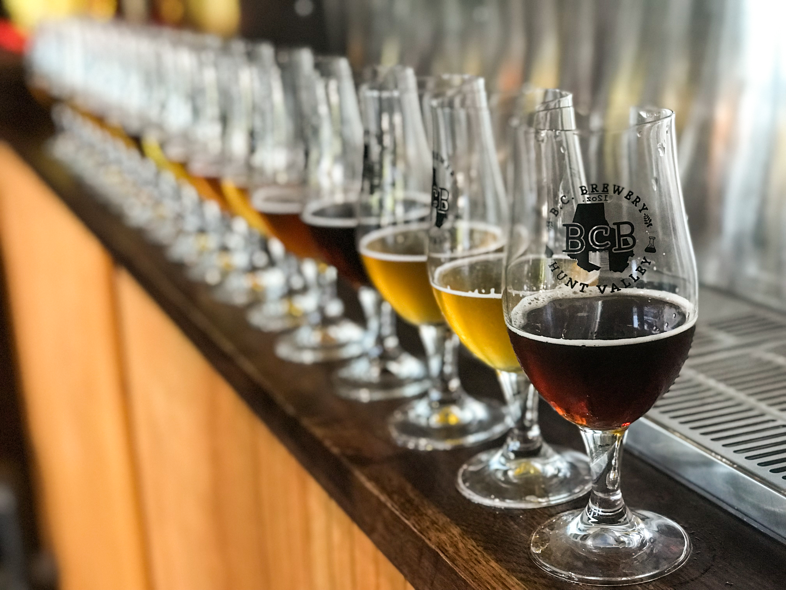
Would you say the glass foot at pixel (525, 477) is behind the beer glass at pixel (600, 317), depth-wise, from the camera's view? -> Yes
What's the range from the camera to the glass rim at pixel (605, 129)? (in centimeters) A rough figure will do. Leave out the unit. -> 53
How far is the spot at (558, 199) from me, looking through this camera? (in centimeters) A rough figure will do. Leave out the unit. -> 51
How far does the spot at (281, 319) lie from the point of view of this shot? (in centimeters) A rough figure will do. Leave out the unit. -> 90
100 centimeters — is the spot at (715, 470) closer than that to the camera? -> Yes
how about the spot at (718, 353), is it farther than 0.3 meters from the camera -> Yes
